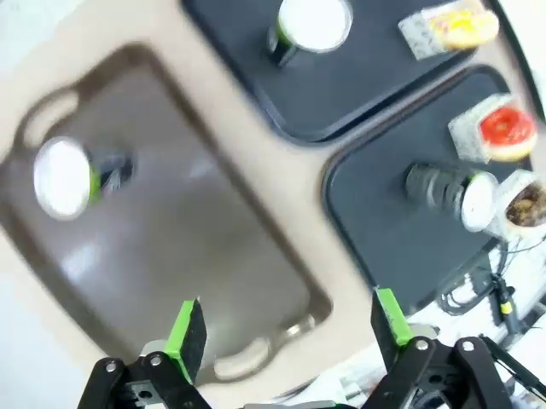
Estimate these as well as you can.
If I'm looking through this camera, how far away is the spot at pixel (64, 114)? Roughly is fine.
Around 11 inches.
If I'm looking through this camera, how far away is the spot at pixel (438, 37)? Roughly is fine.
Around 10 inches.
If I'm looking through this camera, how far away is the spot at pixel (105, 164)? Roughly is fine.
Around 9 inches.
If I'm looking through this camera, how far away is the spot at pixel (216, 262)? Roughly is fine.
Around 13 inches.
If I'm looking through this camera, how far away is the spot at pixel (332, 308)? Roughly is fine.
Around 14 inches.
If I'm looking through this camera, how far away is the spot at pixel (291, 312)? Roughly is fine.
Around 15 inches.
